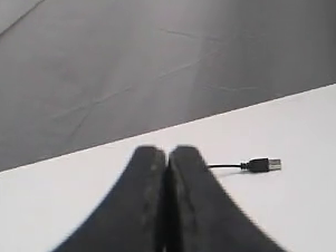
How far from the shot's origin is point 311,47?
1.043m

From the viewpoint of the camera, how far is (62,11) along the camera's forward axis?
1018 millimetres

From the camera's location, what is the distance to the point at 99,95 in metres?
1.087

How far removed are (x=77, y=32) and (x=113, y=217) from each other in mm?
983

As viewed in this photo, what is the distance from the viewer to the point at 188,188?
0.097m

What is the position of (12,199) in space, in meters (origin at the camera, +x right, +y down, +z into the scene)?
(-0.171, 0.081, 0.620)

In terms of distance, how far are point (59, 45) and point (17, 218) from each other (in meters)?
0.530

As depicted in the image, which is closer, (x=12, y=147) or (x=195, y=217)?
(x=195, y=217)

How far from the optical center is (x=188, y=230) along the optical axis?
0.083 meters

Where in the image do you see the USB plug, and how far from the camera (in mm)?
(260, 166), 531 mm

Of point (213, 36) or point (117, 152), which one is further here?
point (213, 36)

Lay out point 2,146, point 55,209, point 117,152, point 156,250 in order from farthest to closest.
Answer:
point 2,146 → point 117,152 → point 55,209 → point 156,250

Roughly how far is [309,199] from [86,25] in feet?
2.191

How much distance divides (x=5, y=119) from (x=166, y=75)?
339 millimetres

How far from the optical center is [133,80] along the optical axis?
3.515 ft

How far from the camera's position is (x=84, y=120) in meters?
1.111

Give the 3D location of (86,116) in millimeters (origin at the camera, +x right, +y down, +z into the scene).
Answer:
(-164, -19, 1107)

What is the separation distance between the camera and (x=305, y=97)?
0.649m
